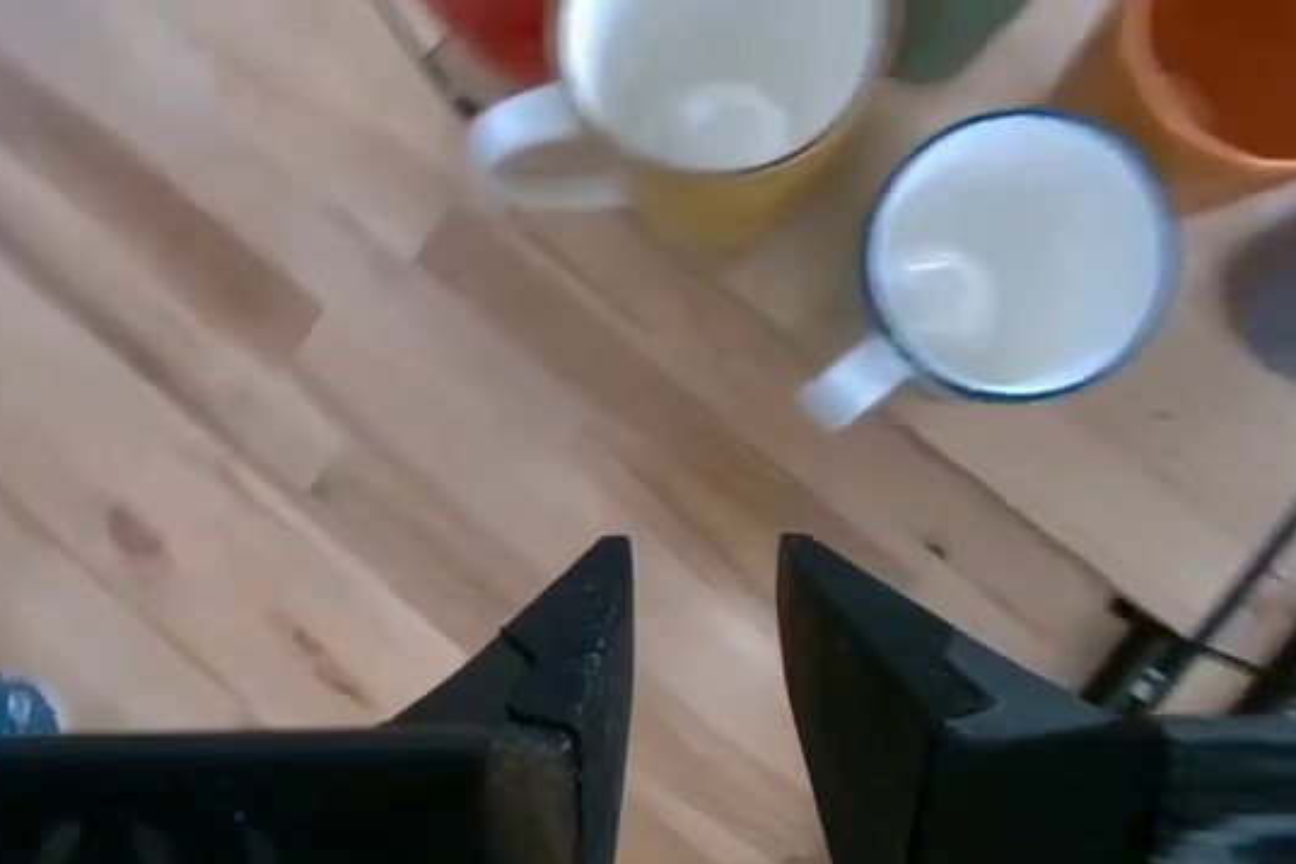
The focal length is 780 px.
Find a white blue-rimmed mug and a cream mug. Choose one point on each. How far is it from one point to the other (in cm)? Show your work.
White blue-rimmed mug: pixel (1019, 257), depth ≈ 27.7 cm
Cream mug: pixel (713, 85), depth ≈ 22.2 cm
Offset across the image ≈ 12.0 cm
Depth offset = 27.7 - 22.2 = 5.5 cm
Straight-line distance = √(offset across the image² + depth offset²) = √(12.0² + 5.5²) = 13.2 cm
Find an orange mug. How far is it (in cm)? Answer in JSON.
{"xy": [1239, 83], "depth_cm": 28.3}
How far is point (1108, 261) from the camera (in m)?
0.22
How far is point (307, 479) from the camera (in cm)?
38.8
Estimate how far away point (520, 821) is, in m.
0.04
